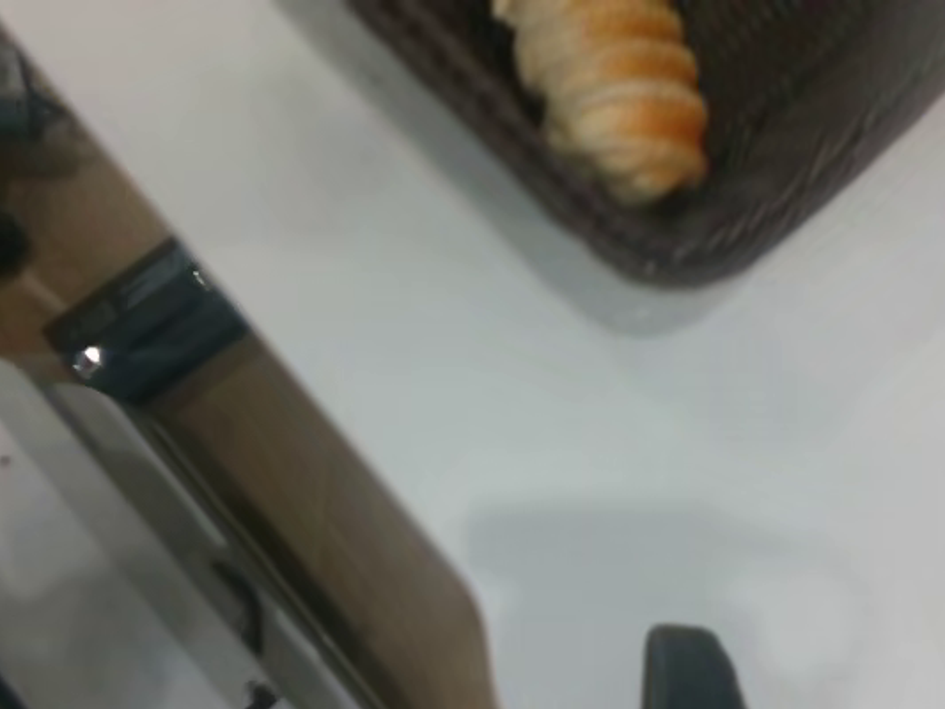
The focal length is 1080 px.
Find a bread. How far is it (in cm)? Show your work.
Location: (610, 82)
Opposite edges: (545, 112), (692, 53)
Size in the image = √((692 − 545)² + (112 − 53)²) = 158 px
Physical size ≈ 5.6 cm
Depth = focal length × physical size ÷ size in the image = 1080 × 5.6 ÷ 158 = 38.3 cm
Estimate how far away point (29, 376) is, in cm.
78.2
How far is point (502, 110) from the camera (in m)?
0.33
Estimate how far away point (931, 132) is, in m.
0.42
